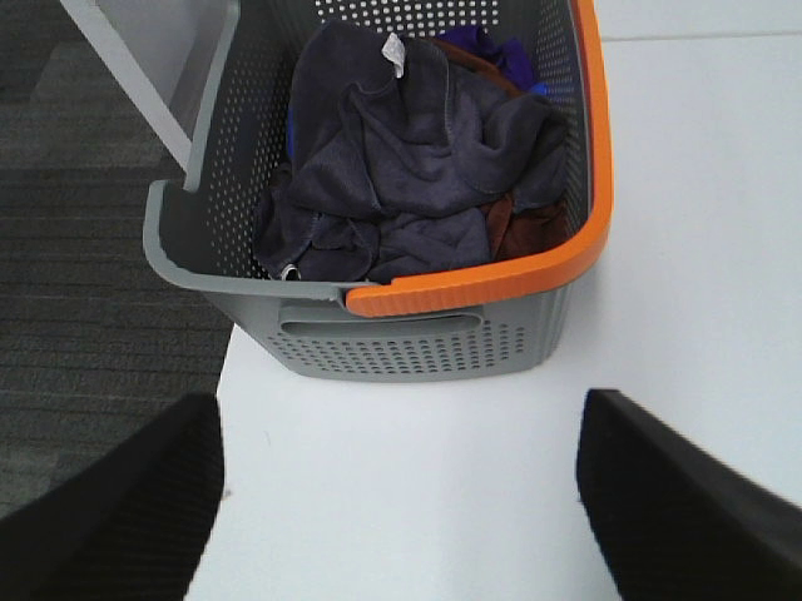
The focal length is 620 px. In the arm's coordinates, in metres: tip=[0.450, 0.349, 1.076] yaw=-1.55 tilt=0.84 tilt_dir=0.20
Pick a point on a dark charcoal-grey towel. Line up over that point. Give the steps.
Dark charcoal-grey towel: pixel (401, 164)
Spot straight below the gripper: (483, 540)
Gap right in the picture ≈ -0.048 m
Gap up in the picture ≈ 0.282 m
Picture right, in the arm's axes = (cos(yaw), sin(yaw)) = (cos(-1.55), sin(-1.55)) = (0.021, -1.000)
Picture up, in the arm's axes = (-sin(yaw), cos(yaw)) = (1.000, 0.021)
Move = gap right × picture right + gap up × picture up = -0.048 × (0.021, -1.000) + 0.282 × (1.000, 0.021) = (0.281, 0.054) m
Target = tip + move = (0.450, 0.349) + (0.281, 0.054) = (0.731, 0.403) m
Length of the move = √(0.281² + 0.054²) = 0.286 m
Lined up to begin with (within 0.02 m)? 0.286 ≥ 0.02, so no
